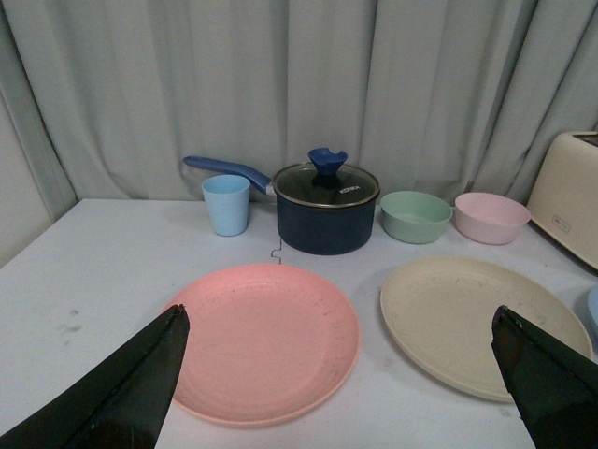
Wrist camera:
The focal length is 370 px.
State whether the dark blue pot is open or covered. Covered with a lid.
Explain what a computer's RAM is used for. RAM temporarily holds the data and programs the computer is currently using.
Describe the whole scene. A white table in front of a pale grey curtain holds a pink plate and a beige plate, with a light blue cup, a dark blue pot, and green and pink bowls behind them. A cream-coloured appliance is partly visible at the right edge, and dark gripper fingers show at the lower corners.
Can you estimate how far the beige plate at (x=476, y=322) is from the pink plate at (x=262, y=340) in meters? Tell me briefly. Roughly 0.259 m in a straight line.
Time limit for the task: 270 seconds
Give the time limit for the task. 270 seconds
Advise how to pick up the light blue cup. Grip it gently around its sides.
